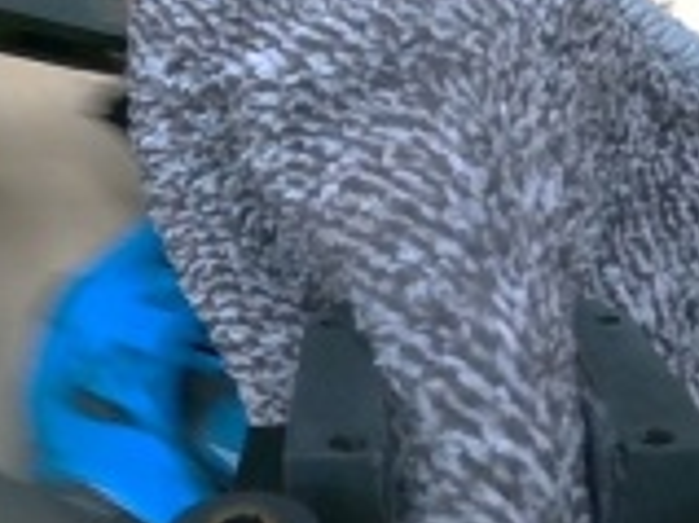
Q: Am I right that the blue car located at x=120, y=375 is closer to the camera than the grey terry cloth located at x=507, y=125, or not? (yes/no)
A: no
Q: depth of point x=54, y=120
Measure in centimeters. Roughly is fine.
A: 22
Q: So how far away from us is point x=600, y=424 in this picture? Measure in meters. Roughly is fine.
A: 0.08
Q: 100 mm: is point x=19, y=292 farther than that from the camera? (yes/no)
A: yes
